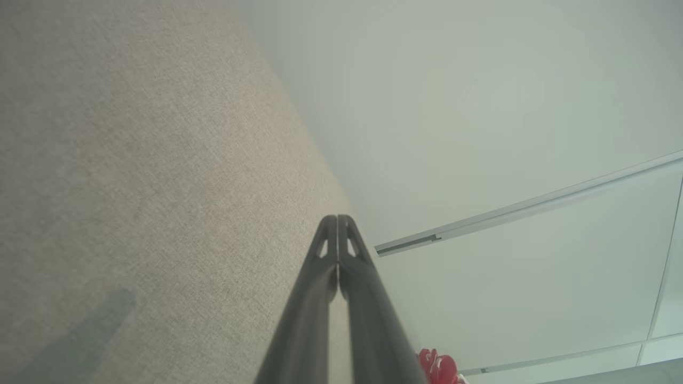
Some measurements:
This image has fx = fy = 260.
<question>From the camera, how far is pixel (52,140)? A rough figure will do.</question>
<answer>Close to 0.12 metres.</answer>
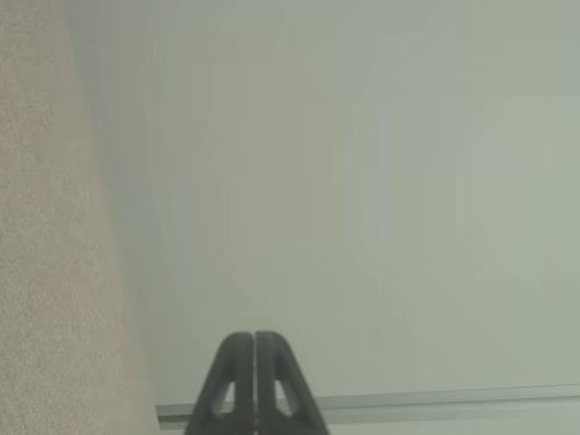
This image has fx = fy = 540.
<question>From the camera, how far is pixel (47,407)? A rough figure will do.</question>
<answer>Close to 0.28 metres.</answer>
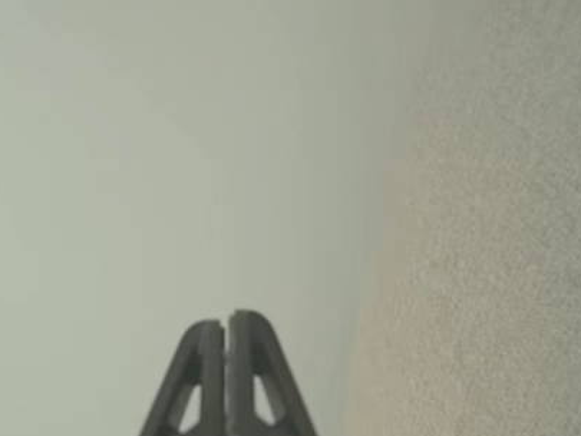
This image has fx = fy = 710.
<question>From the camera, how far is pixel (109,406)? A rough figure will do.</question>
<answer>Close to 0.83 metres.</answer>
